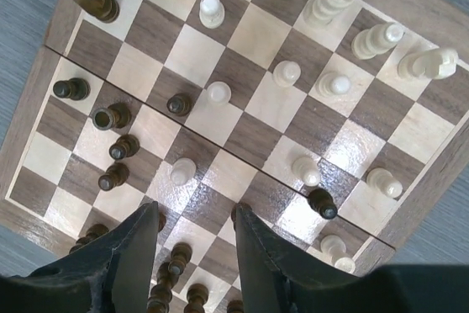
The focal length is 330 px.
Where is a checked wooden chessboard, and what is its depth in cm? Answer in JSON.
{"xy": [349, 151], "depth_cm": 21.8}
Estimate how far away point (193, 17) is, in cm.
20.8
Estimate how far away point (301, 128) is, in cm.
21.8
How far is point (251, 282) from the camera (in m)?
0.103
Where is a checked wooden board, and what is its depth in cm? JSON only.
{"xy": [249, 139], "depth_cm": 22.3}
